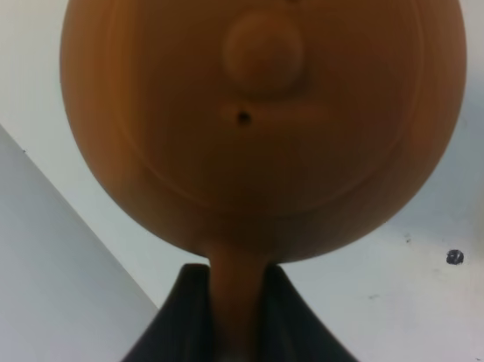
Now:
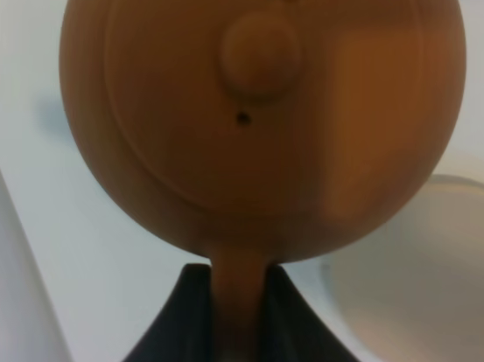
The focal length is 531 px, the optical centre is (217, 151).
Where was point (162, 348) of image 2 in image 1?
on the gripper
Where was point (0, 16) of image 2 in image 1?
[32, 79]
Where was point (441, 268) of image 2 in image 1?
out of view
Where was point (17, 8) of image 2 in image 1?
[44, 66]
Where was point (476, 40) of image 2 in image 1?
out of view
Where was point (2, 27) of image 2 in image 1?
[39, 91]
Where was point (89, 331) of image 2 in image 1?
out of view
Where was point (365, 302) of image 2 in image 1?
out of view
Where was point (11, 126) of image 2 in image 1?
[91, 187]
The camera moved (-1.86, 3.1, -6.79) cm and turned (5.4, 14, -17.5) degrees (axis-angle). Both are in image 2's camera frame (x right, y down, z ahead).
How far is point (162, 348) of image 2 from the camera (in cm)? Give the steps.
Same point in image 1: it moves with the camera, so can't triangulate
Estimated depth ≈ 7.3 cm
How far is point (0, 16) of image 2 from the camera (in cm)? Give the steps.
Same point in image 1: (32, 79)
Lens distortion: small
Corrected for the turn = (32, 79) rotated by (-5.4, -14, 17.5) degrees = (-97, 45)
Disparity in x = -97 - 0 = -97 px
Pixels from centre = -97 - 217 = -314 px
Depth = (focal length * move right - pixels from centre * move ahead) / disparity = (531 * (-1.86) - (-314) * (-6.79)) / (-97) = (-987.66 - 2132.06) / (-97) = -3119.72 / (-97) = 32.2 cm
